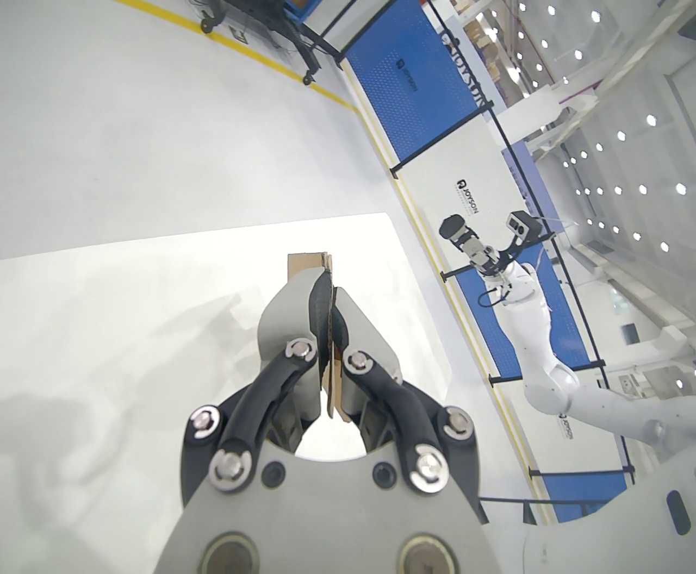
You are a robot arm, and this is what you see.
Based on this photo, what's the distance between the point at x=134, y=546 and the point at x=426, y=42?
a. 1.85 m
b. 3.89 m
c. 0.87 m
b.
Measure the point at x=225, y=368 to the point at x=254, y=188, straight line.
a. 9.19 m
b. 2.41 m
c. 1.23 m
d. 4.71 m
c.
distance camera the point at x=225, y=368
a. 0.20 m
b. 0.30 m
c. 0.43 m
b.
